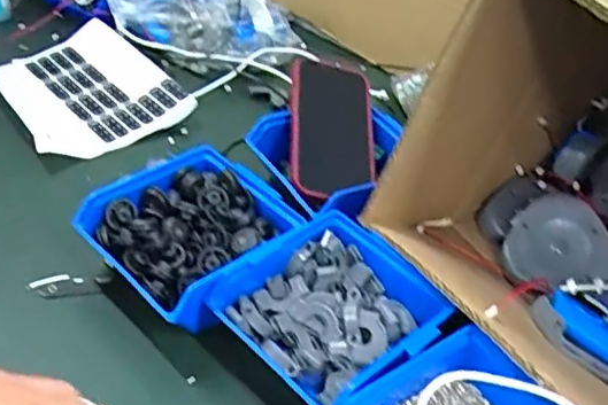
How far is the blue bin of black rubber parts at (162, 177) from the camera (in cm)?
50.1
